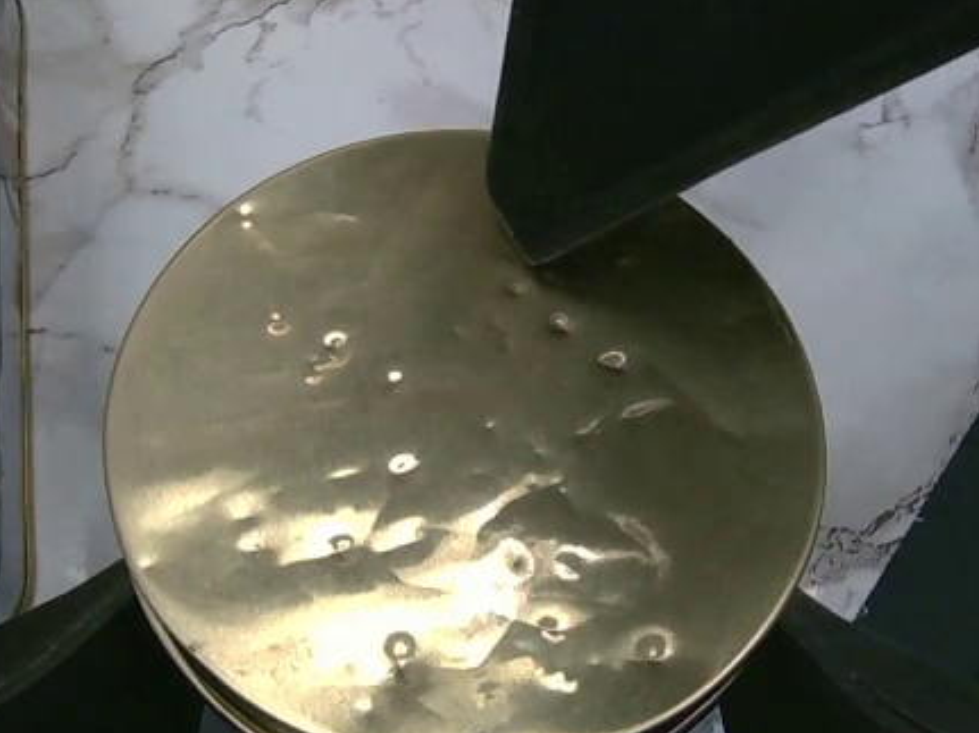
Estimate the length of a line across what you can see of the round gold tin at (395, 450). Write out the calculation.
True size ≈ 7.8 cm
Opposite edges: (122, 354), (790, 589)
Size in the image = √((790 − 122)² + (589 − 354)²) = 708 px
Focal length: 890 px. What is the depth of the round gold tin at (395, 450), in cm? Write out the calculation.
Distance = focal length × true size / size in the image = 890 × 7.8 / 708 = 9.8 cm
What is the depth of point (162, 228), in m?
0.19
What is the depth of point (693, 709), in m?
0.09
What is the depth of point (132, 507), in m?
0.09
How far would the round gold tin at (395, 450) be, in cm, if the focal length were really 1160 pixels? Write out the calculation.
Distance = focal length × true size / size in the image = 1160 × 7.8 / 708 = 12.8 cm
